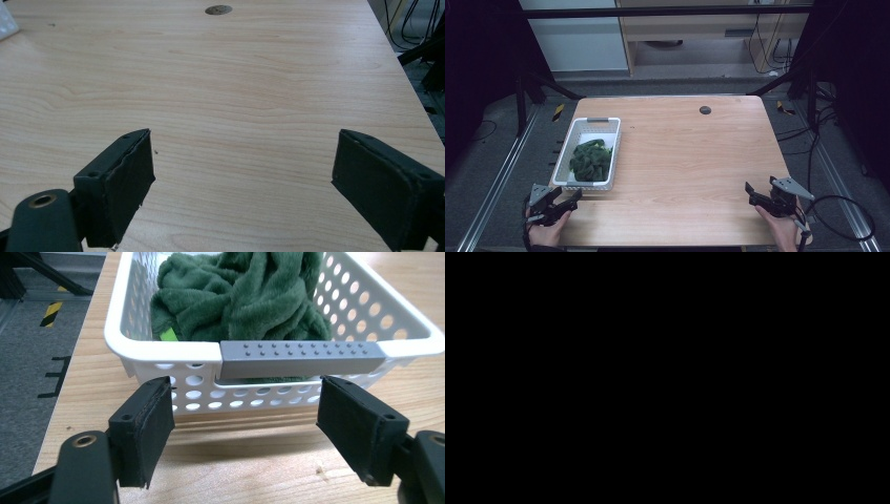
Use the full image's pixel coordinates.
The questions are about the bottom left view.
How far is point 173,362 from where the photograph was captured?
0.09 metres

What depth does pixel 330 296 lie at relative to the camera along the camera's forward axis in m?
0.20

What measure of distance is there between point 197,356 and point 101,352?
12.7 cm

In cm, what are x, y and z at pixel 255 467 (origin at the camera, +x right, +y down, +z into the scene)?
(2.1, 5.6, 14.3)

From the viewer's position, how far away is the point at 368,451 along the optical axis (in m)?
0.07

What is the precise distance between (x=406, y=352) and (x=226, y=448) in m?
0.11

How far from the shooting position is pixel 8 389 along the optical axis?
79.4cm

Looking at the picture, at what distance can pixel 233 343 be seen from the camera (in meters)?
0.10

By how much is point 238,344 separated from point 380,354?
0.07 metres

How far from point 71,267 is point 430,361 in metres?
1.60

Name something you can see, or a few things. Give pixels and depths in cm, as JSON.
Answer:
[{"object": "cloth", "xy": [241, 299], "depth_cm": 13.9}, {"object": "basket", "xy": [158, 347], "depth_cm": 9.2}]

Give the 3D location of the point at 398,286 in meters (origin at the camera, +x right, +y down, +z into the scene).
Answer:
(0.258, -0.135, 0.332)

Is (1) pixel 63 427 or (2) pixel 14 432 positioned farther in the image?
(2) pixel 14 432

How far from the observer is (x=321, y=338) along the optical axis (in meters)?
0.16

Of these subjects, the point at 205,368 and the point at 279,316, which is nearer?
the point at 205,368

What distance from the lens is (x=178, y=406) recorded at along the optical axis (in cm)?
13.9

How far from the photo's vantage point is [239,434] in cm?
15.5
